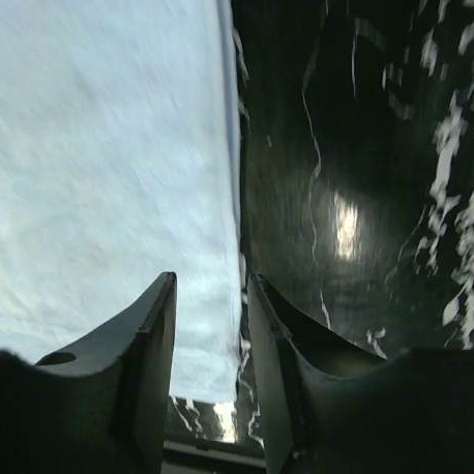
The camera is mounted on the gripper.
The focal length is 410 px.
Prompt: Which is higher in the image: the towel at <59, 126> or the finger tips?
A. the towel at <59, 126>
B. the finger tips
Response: A.

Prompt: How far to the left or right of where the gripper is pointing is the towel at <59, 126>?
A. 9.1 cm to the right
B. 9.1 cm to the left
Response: B.

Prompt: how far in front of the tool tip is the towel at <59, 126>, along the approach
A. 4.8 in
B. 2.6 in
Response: A.

